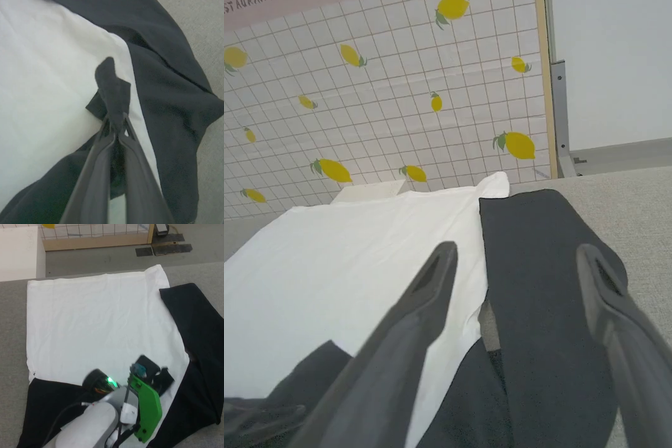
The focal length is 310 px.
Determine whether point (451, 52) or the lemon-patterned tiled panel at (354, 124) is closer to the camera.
point (451, 52)
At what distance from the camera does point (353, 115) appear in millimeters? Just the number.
938
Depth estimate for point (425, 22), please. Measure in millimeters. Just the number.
748
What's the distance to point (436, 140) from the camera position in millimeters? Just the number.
928
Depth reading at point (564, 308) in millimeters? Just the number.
224
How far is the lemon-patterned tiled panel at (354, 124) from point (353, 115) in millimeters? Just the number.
24
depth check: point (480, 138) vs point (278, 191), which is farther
point (278, 191)
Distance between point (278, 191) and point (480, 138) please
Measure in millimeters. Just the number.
740
